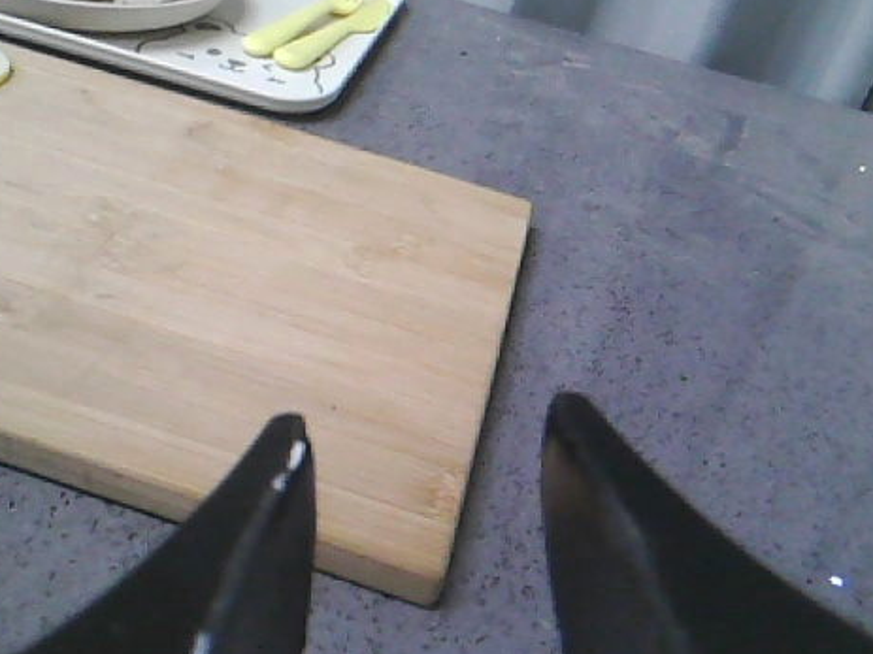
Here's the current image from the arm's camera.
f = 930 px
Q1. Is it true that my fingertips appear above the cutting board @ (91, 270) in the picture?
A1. No.

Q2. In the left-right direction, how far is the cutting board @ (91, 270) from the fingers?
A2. 5.2 in left.

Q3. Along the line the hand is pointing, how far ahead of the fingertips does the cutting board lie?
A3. The cutting board: 9.1 in.

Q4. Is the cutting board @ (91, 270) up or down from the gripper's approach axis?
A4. Move the gripper down.

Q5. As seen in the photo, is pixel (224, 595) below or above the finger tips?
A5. Pixel (224, 595) appears below the finger tips in the photo.

